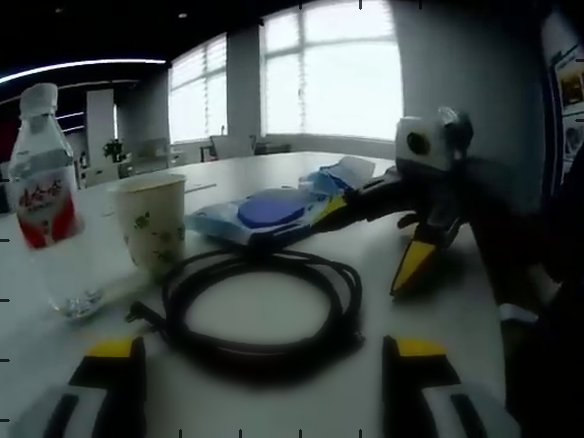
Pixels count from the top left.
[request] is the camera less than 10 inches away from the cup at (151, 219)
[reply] yes
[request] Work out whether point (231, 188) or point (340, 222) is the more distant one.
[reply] point (231, 188)
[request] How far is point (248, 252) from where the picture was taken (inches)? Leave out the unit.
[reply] 8.8
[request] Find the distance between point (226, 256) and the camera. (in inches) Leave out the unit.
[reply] 9.2
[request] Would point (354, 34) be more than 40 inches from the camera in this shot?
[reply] yes
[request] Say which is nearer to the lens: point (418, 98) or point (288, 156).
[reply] point (288, 156)
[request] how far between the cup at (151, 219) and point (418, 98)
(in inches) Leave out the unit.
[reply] 96.0
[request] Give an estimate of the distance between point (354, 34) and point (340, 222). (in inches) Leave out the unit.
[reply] 109.8
